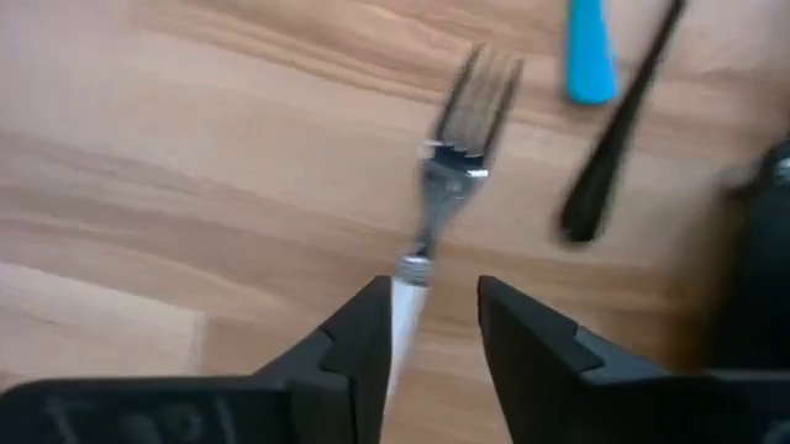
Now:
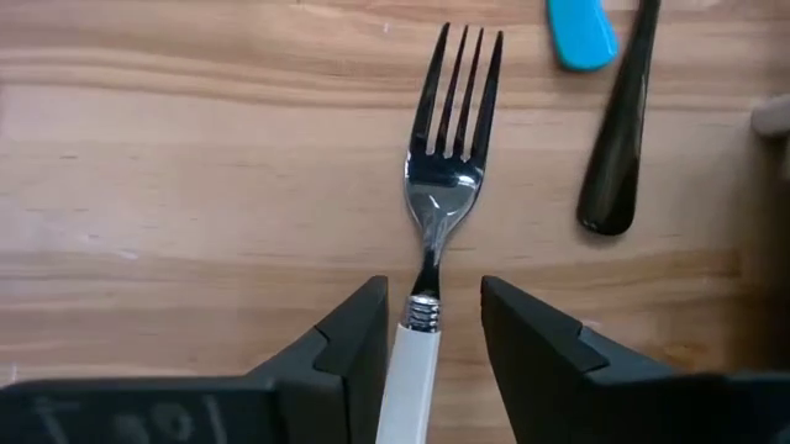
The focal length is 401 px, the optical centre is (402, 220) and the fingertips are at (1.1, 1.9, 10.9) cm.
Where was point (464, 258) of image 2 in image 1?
[460, 235]
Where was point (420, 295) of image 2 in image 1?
[417, 256]
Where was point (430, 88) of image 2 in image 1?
[458, 92]
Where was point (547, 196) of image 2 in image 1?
[536, 200]
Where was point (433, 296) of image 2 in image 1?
[428, 259]
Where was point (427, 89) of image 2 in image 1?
[456, 93]
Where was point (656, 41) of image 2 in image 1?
[654, 92]
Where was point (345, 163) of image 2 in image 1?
[376, 137]
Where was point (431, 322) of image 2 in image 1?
[423, 279]
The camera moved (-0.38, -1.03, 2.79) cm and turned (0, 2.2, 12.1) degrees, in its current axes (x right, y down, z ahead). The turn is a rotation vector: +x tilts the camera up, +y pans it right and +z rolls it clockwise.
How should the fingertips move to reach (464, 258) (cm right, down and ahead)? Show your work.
Match in image 1: (460, 235)
Lens distortion: small
Without the rotation = (460, 235) rotated by (0, -2.2, -12.1) degrees = (446, 224)
Shift in y = 224 - 258 = -34 px
Pixels from centre = 224 - 220 = 4 px
Depth = (focal length * move down - pixels from centre * move ahead) / shift = (401 * (-1.03) - 4 * 2.79) / (-34) = (-413.03 - 11.16) / (-34) = -424.19 / (-34) = 12.5 cm
Right of the camera = (x - centre x) * depth / focal length = (464 - 402) * 12.5 / 401 = 1.9 cm
Down from the camera = (y - centre y) * depth / focal length = (258 - 220) * 12.5 / 401 = 1.2 cm
From the fingertips = (right, down, depth) - fingertips = (1.9, 1.2, 12.5) - (1.1, 1.9, 10.9) = (0.8, -0.7, 1.6) cm
Is that point where the fingertips would close? no
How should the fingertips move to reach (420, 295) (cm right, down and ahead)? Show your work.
Match in image 1: (417, 256)
Lens distortion: small
Without the rotation = (417, 256) rotated by (0, -2.2, -12.1) degrees = (409, 254)
Shift in y = 254 - 295 = -41 px
Pixels from centre = 254 - 220 = 34 px
Depth = (focal length * move down - pixels from centre * move ahead) / shift = (401 * (-1.03) - 34 * 2.79) / (-41) = (-413.03 - 94.86) / (-41) = -507.89 / (-41) = 12.4 cm
Right of the camera = (x - centre x) * depth / focal length = (420 - 402) * 12.4 / 401 = 0.6 cm
Down from the camera = (y - centre y) * depth / focal length = (295 - 220) * 12.4 / 401 = 2.3 cm
From the fingertips = (right, down, depth) - fingertips = (0.6, 2.3, 12.4) - (1.1, 1.9, 10.9) = (-0.5, 0.4, 1.5) cm
Is that point where the fingertips would close? maybe
